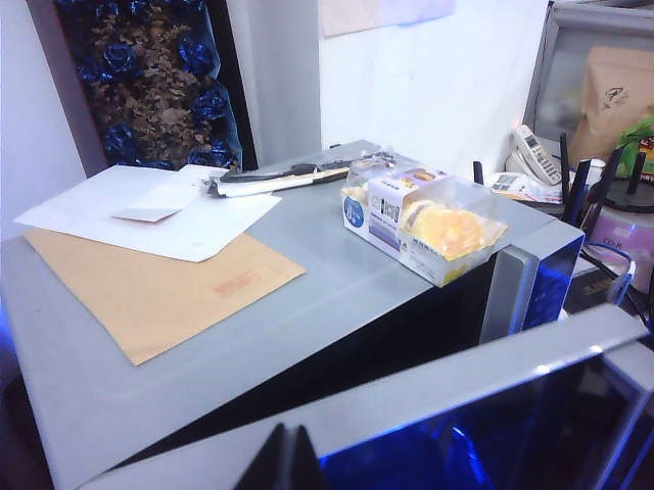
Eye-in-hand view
### Estimate the depth separation of the spot at pixel column 125, row 63 relative to the spot at pixel column 337, row 257.
(a) 8.4 centimetres (b) 19.6 centimetres (c) 12.8 centimetres
b

### quick check: the spot at pixel column 169, row 147 or the spot at pixel column 569, row 117 closer to cam?
(a) the spot at pixel column 569, row 117 (b) the spot at pixel column 169, row 147
b

### Quick check: how far is the spot at pixel column 169, row 147 from the spot at pixel column 569, row 117?
(a) 192.3 centimetres (b) 98.0 centimetres
b

### Tell me the distance between the camera and the spot at pixel column 22, row 146.
(a) 65.2 centimetres (b) 166.7 centimetres (c) 104.3 centimetres
a

### What distance is the spot at pixel column 216, row 222 from the camera at?
(a) 44.1 centimetres (b) 12.7 centimetres (c) 23.7 centimetres (d) 6.8 centimetres
a

### the depth at the spot at pixel column 84, row 15?
(a) 55.3 centimetres (b) 98.8 centimetres
a

